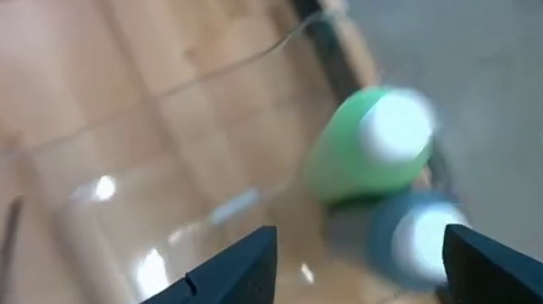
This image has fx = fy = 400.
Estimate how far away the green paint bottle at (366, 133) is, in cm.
18.5
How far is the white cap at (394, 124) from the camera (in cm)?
16.4
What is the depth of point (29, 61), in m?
0.29
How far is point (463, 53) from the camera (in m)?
1.30
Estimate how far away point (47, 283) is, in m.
0.28
